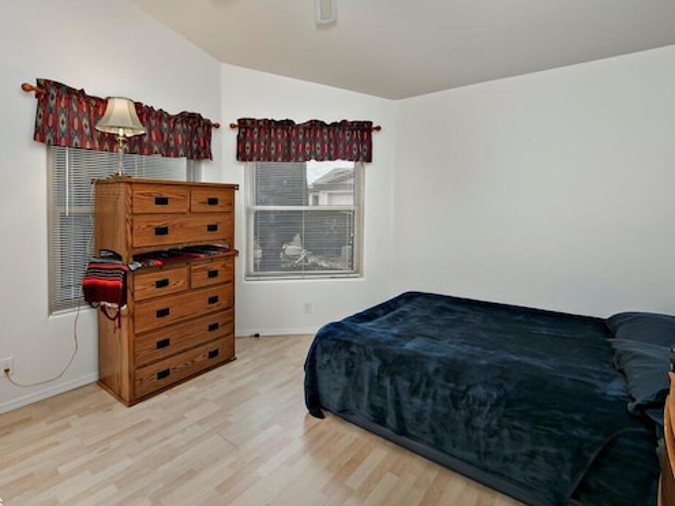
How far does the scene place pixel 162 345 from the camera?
2623 millimetres

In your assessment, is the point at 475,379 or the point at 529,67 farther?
the point at 529,67

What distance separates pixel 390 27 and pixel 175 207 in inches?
79.2

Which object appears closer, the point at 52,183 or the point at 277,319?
the point at 52,183

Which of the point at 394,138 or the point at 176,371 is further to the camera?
the point at 394,138

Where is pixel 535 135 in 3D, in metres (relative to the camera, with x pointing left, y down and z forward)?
(-1.66, -1.00, 3.35)

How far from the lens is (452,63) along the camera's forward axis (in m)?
3.19

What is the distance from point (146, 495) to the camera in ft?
5.60

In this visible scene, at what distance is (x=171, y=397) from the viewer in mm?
2565

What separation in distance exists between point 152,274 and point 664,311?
3.69 m

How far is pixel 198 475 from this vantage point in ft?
6.09

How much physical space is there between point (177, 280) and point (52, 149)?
3.99ft

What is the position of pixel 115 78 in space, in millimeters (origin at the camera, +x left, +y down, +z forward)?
(1674, -1312, 2717)

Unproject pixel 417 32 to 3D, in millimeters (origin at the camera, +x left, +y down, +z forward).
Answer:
(-565, -1582, 2748)

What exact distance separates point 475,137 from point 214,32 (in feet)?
8.11

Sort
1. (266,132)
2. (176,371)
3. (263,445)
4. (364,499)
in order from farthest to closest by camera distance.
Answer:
(266,132)
(176,371)
(263,445)
(364,499)

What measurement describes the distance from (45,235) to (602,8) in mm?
3810

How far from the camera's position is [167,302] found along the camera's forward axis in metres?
2.64

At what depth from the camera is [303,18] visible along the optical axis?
106 inches

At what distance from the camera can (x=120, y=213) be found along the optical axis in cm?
240

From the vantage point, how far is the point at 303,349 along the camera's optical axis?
352 cm

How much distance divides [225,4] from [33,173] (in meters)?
1.76

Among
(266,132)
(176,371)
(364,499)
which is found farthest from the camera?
(266,132)
